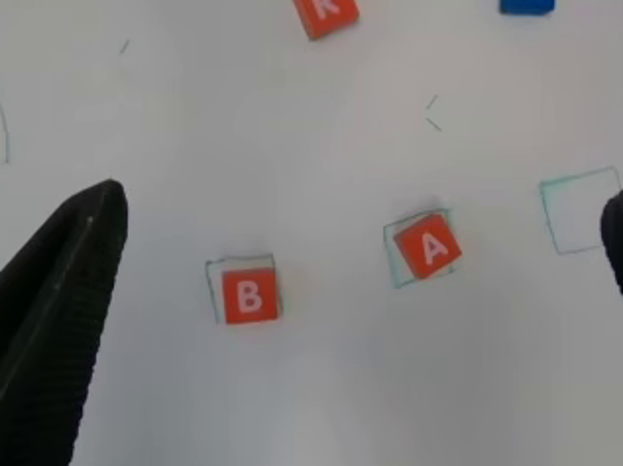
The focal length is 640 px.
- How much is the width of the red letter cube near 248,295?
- ~3.1 centimetres.
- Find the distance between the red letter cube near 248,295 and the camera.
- ~36.7 centimetres.
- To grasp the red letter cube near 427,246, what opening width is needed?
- ~3.1 centimetres.
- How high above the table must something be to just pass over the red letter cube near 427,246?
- ~1.5 centimetres.
